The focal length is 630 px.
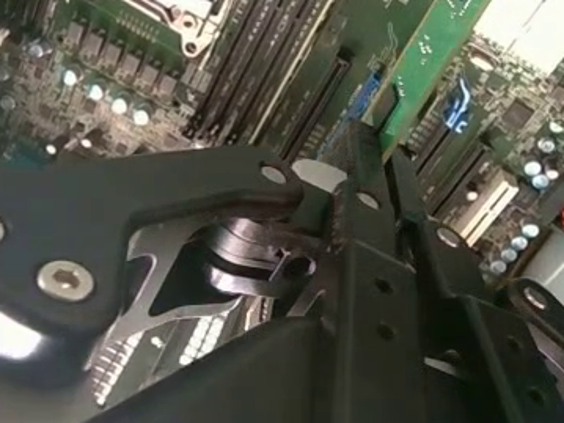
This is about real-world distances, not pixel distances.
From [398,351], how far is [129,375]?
23.4 cm

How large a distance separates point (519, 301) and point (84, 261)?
81 mm

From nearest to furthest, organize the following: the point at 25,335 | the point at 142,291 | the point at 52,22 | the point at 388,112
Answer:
1. the point at 25,335
2. the point at 142,291
3. the point at 388,112
4. the point at 52,22

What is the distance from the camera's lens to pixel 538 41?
26.6cm

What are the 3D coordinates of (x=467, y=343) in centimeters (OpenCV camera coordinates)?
(2.9, 2.1, 9.6)

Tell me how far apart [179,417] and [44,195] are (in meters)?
0.04

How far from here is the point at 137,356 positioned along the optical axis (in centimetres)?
30.0

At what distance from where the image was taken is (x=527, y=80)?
286 millimetres

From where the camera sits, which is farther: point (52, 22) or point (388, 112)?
point (52, 22)

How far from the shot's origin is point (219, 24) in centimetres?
29.6

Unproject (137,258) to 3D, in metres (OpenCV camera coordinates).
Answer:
(-0.023, 0.007, 0.101)

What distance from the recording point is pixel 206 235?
0.12 m

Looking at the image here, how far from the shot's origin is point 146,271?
10.1 cm

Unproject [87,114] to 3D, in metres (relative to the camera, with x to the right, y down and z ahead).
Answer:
(-0.104, -0.053, 0.341)

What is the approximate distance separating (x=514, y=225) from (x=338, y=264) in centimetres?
24.8

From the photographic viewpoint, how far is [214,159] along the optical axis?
0.375 feet

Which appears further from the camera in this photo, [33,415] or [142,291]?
[142,291]

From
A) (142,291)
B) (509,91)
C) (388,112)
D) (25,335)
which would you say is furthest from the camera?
(509,91)

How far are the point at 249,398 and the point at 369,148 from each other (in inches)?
3.54

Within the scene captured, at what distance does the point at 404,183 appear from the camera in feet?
0.48

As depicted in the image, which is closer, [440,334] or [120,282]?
[120,282]

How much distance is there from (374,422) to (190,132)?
270mm

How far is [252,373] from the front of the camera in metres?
0.08
